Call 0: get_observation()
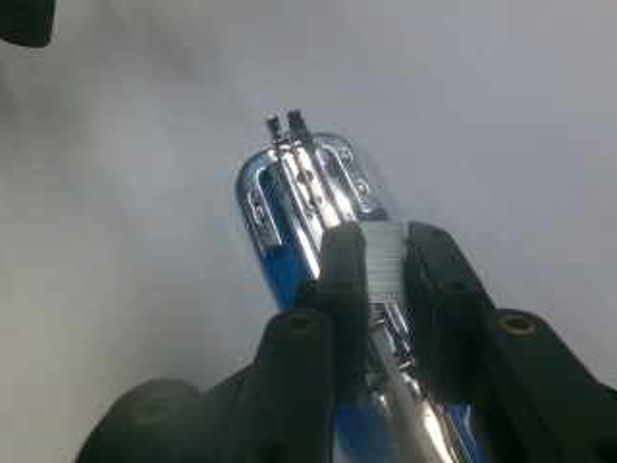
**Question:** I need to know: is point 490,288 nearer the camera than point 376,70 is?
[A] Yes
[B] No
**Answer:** A

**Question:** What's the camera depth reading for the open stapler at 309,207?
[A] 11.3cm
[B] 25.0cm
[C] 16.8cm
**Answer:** C

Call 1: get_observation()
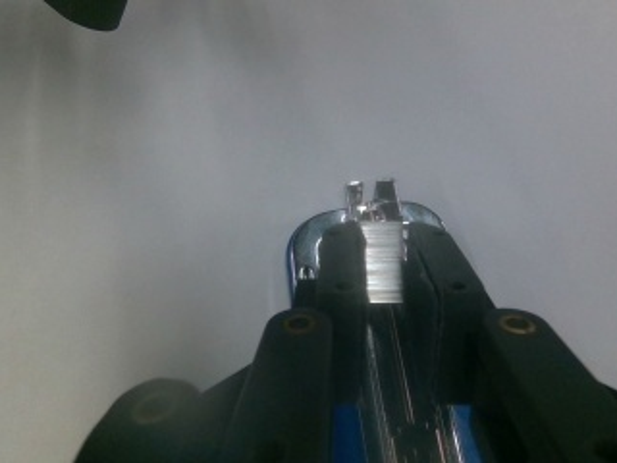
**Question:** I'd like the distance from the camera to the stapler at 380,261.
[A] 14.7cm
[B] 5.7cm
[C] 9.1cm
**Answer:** C

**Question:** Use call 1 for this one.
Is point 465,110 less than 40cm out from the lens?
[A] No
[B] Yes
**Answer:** B

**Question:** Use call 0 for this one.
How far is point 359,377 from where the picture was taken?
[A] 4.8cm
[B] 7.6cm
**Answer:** B

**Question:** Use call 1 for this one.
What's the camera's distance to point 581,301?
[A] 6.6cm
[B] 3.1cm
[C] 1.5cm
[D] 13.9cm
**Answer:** D

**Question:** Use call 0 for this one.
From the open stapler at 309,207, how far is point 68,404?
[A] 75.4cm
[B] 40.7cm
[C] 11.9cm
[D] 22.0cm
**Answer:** C

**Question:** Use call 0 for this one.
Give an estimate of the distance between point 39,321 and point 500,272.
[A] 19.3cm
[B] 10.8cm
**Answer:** A

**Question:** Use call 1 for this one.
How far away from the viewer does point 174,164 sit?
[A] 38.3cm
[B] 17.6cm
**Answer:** B

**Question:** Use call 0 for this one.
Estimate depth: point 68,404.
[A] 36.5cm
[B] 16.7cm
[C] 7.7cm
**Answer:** B

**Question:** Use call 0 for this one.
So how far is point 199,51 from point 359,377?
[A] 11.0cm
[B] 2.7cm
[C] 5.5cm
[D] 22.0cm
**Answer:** D

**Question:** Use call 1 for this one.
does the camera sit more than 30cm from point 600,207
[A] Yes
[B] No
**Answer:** B

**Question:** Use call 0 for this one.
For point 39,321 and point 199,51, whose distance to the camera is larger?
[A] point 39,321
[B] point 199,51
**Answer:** B

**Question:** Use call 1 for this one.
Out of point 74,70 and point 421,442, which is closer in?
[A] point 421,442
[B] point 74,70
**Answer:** A

